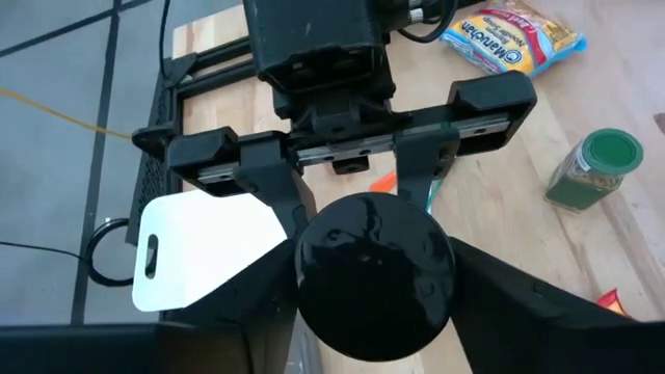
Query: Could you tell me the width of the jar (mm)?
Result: approximately 48 mm
